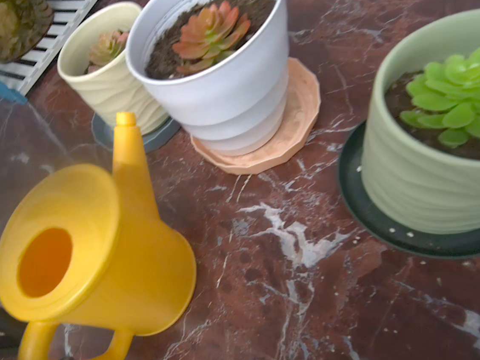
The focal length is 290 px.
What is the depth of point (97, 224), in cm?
16.6
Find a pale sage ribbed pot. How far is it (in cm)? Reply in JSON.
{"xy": [438, 192], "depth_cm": 16.1}
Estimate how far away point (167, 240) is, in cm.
22.0
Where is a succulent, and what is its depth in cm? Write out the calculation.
Location: (475, 89)
Edges: (478, 47), (479, 138)
Size in pixels = √((479 − 478)² + (138 − 47)²) = 91 px
True size ≈ 5.3 cm
Distance from the camera = focal length × true size / size in pixels = 290 × 5.3 / 91 = 16.9 cm
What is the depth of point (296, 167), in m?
0.274
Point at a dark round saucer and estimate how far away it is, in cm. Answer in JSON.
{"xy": [472, 243], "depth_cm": 19.4}
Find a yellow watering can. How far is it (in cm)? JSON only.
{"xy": [92, 264], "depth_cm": 15.7}
